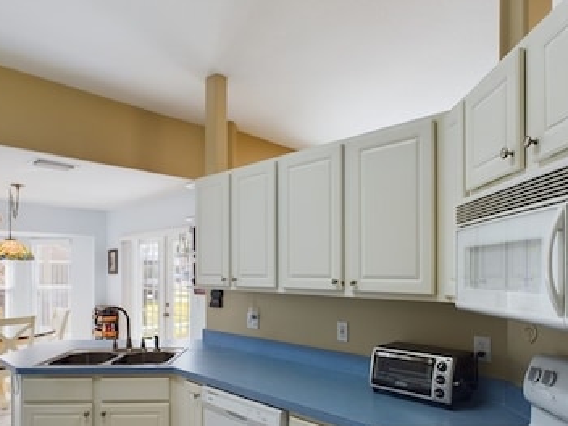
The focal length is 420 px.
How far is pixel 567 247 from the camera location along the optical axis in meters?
0.95

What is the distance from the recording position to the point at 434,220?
5.82 ft

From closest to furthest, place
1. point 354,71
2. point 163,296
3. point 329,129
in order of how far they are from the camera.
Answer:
point 354,71 < point 329,129 < point 163,296

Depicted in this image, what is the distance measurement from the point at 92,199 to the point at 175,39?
3417 mm

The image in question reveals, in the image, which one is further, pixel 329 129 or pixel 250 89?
pixel 329 129

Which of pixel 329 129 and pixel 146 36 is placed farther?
pixel 329 129

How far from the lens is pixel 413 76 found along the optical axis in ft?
10.1

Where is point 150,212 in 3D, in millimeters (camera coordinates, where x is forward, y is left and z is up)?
(5610, 1786, -19)

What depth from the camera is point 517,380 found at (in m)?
1.67

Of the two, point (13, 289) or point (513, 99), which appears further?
point (13, 289)

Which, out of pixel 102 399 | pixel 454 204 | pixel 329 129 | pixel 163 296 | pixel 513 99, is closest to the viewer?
pixel 513 99

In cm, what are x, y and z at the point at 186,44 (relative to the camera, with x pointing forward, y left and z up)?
(266, 60, 101)

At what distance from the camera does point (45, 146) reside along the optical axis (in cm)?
310

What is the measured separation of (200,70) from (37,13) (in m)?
0.99

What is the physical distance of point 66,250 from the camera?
6374 millimetres

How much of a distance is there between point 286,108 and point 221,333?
6.49 feet

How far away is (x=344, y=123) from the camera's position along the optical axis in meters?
4.15

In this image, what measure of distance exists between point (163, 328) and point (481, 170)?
478 centimetres

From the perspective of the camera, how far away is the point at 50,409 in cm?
234

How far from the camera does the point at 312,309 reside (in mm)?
2555

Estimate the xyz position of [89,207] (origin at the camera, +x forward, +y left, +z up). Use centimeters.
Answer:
(615, 286, 5)

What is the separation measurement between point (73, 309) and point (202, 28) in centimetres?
524

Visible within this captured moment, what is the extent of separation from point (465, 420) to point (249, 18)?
7.40 feet
